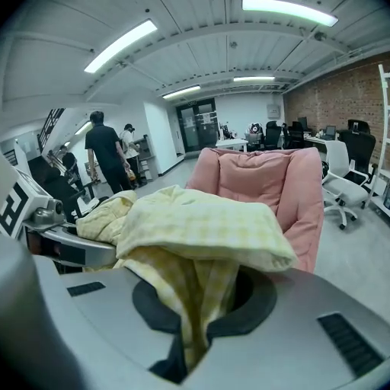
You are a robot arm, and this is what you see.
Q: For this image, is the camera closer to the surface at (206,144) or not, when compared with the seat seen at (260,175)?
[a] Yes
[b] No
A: b
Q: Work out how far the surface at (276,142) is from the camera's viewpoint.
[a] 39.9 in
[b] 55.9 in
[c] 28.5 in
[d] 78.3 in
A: d
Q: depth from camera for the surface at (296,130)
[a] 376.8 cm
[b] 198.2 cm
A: b
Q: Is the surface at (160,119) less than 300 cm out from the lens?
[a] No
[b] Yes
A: a
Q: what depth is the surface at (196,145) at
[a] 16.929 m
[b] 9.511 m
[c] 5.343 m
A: c
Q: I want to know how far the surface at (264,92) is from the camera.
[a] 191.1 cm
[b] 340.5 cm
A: b
